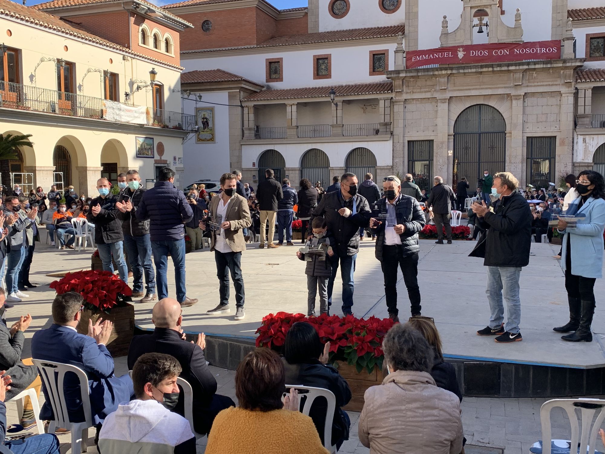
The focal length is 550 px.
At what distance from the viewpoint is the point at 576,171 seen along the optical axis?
2852 cm

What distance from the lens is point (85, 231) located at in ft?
48.3

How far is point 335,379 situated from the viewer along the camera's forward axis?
334 centimetres

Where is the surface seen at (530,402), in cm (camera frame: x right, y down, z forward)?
(204, 157, 493)

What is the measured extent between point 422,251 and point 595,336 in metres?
6.35

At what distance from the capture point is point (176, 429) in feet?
9.12

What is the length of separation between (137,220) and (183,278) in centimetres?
118

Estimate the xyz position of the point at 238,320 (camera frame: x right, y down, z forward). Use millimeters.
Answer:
(-775, 1129, 6648)

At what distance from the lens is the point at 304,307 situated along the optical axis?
728cm

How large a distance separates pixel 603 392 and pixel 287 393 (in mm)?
3486

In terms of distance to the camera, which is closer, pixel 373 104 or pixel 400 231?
pixel 400 231

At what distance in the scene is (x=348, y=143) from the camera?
1289 inches

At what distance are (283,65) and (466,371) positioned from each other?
32.5 metres

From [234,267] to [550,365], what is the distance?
147 inches

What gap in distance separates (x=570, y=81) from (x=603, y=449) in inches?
1127

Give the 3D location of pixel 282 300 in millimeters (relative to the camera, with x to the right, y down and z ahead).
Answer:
(-284, 1025, 7672)

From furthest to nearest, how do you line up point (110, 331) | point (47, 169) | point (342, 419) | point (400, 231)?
point (47, 169) → point (400, 231) → point (110, 331) → point (342, 419)

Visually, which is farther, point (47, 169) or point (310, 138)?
point (310, 138)

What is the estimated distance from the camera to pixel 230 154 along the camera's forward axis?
3481 centimetres

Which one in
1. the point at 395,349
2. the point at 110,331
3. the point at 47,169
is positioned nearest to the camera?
the point at 395,349

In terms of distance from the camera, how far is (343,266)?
6.68 meters

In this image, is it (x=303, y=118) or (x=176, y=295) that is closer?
(x=176, y=295)

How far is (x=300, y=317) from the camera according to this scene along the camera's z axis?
200 inches
